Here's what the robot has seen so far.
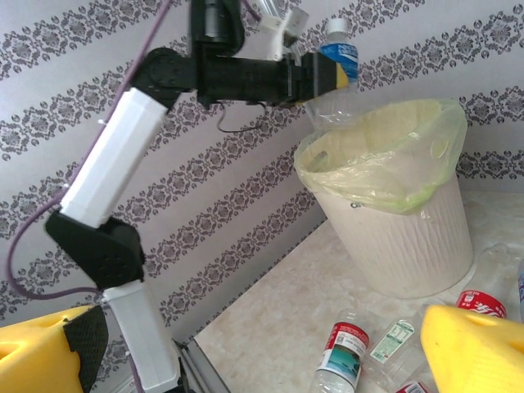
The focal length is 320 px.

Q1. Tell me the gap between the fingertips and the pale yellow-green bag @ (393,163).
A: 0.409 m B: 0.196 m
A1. A

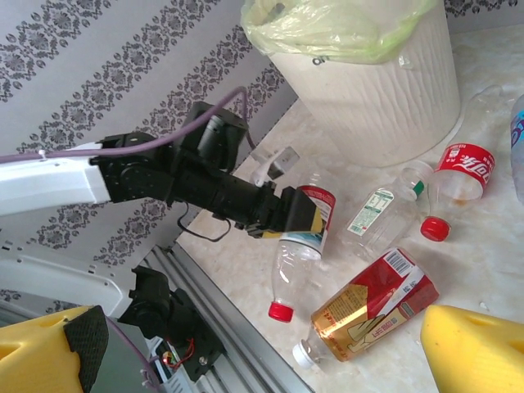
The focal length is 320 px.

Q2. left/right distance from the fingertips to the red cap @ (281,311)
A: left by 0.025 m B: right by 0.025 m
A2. B

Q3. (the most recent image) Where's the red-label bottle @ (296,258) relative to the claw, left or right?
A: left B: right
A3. B

